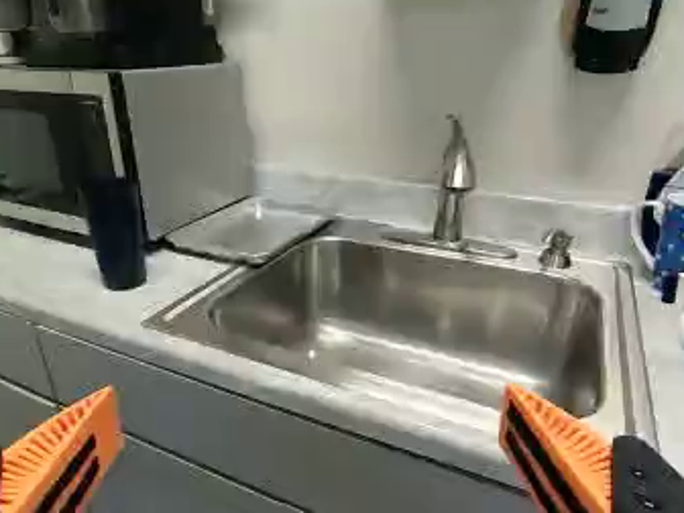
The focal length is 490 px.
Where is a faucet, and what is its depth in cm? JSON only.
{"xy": [457, 165], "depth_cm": 87.1}
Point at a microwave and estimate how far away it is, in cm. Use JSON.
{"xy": [35, 131], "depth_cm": 87.9}
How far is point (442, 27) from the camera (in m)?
0.898
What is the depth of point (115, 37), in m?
0.877
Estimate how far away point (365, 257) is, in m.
0.981
